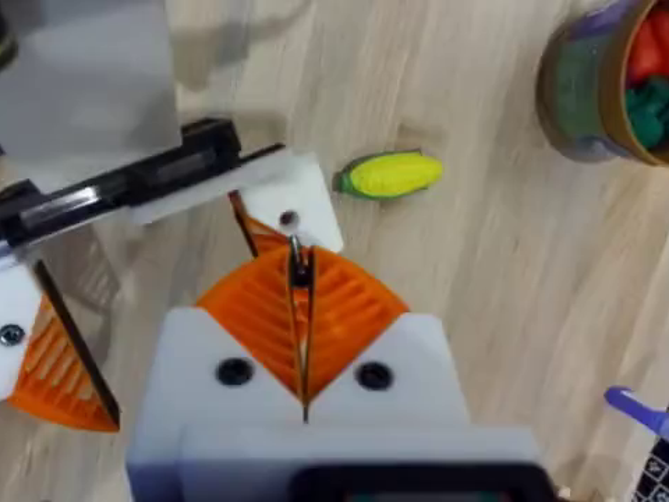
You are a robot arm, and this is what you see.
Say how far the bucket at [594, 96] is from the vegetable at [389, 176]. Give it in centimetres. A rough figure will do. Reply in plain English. Going straight from the bucket at [594, 96] to the vegetable at [389, 176] covers 17 cm.
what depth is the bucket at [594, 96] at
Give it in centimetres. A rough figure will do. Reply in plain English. Relative to the camera, the bucket at [594, 96] sits at a depth of 39 cm.
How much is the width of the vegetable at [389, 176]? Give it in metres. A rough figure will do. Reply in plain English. The width of the vegetable at [389, 176] is 0.04 m.
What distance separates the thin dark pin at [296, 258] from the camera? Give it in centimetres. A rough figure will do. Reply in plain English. From the viewpoint of this photo, the thin dark pin at [296, 258] is 19 cm away.
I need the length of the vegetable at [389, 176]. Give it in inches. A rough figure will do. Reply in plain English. Tip to tip, the vegetable at [389, 176] measures about 4 in.
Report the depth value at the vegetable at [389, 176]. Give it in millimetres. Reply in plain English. Measured from the camera, the vegetable at [389, 176] is 406 mm away.
